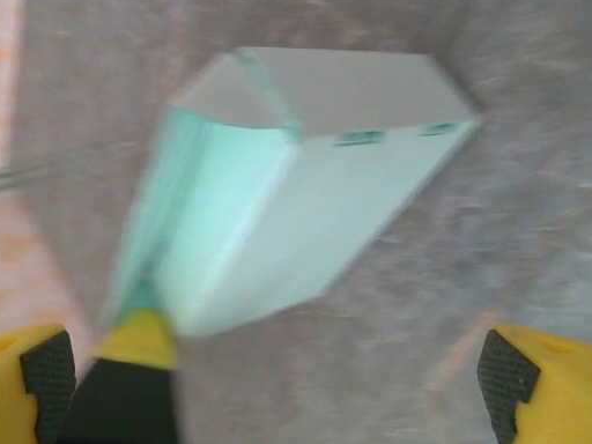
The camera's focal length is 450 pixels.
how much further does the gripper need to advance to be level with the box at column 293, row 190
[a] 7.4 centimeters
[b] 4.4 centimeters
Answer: [a]
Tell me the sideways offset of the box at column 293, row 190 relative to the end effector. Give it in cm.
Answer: Right: 0.6 centimeters
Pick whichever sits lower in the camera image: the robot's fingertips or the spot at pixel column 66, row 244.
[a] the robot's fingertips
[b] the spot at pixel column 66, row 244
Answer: [a]
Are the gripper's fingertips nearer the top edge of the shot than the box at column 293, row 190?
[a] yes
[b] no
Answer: [b]
